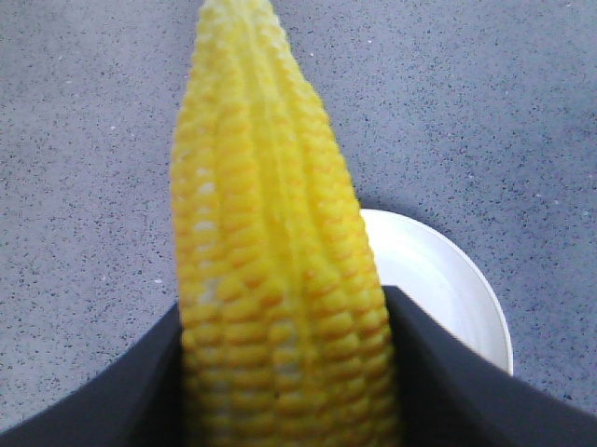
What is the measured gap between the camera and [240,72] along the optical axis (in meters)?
0.09

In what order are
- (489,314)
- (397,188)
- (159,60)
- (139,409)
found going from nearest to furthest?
(139,409) < (489,314) < (397,188) < (159,60)

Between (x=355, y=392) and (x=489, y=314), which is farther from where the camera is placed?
(x=489, y=314)

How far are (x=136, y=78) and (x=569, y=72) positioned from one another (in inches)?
14.94

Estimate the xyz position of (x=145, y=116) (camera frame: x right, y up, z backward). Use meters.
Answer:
(-0.119, 0.075, -0.394)

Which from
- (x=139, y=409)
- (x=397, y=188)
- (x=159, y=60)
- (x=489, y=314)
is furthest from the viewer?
(x=159, y=60)

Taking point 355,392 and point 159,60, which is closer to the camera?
point 355,392

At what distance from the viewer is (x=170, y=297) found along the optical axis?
0.35 meters

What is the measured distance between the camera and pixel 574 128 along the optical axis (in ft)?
1.28

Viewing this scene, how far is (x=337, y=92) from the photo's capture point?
401 millimetres

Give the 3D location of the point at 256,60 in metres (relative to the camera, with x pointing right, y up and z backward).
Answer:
(-0.006, 0.030, -0.096)

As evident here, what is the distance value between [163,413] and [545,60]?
17.50 inches

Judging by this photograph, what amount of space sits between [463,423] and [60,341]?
0.34 meters

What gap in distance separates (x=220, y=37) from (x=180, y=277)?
0.168 ft

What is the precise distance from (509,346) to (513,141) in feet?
0.55

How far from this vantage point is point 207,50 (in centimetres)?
9.8

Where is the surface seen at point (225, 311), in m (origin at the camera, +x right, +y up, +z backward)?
(-0.011, -0.020, -0.086)

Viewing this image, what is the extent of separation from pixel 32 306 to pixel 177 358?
31.6 centimetres

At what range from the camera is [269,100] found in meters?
0.09

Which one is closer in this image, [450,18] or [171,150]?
[171,150]

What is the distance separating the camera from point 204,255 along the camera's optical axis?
89mm

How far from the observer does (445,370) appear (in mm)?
77

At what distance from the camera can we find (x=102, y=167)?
1.251ft
